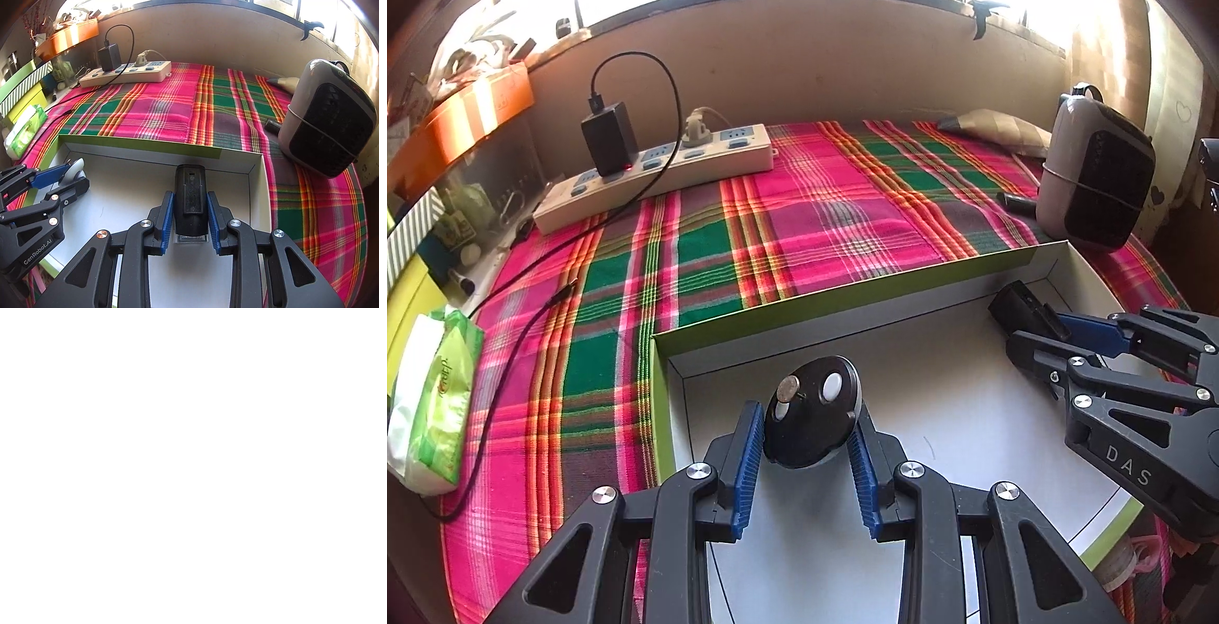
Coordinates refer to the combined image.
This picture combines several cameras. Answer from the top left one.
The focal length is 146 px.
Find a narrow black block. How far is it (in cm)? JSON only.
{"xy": [190, 200], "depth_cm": 10.5}
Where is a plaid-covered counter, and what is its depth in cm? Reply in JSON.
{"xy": [166, 111], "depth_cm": 20.3}
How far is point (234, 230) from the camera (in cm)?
7.1
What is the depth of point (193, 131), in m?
0.181
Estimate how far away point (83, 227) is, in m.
0.106
